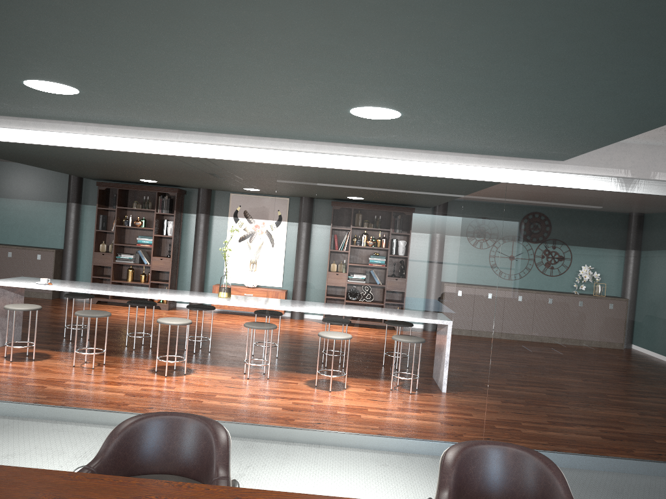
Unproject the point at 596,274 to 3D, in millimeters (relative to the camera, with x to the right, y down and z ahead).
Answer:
(1769, 168, 3869)

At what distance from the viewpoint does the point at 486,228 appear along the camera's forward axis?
3.88 m

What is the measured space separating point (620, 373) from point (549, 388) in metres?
0.48

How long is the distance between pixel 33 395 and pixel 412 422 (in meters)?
2.91

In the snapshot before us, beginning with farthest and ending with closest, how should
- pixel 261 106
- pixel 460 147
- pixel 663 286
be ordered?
pixel 663 286 > pixel 460 147 > pixel 261 106

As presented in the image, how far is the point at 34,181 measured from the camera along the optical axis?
9.85 meters

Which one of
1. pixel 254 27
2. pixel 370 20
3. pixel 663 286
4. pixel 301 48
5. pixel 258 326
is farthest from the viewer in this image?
pixel 258 326

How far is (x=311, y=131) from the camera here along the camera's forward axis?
3.43 meters

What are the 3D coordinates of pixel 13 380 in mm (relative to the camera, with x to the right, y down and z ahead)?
(-2659, 1092, 4808)

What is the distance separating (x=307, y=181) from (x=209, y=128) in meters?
0.73

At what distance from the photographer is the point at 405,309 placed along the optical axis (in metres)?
3.91

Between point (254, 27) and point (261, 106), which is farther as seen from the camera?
point (261, 106)

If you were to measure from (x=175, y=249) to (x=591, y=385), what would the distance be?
7176mm

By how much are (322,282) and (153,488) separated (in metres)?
2.44

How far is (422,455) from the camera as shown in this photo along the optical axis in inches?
153

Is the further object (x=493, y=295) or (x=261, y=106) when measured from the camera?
(x=493, y=295)

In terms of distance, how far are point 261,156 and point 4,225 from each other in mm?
7907

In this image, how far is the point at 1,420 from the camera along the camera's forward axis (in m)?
3.88

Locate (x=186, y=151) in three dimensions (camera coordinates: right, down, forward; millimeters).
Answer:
(-991, -666, 3899)

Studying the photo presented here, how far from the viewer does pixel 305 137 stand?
3.66 meters

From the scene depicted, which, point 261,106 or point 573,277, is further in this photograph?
point 573,277

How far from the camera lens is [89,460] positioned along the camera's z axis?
3.36 metres

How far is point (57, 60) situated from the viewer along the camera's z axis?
2.32 metres
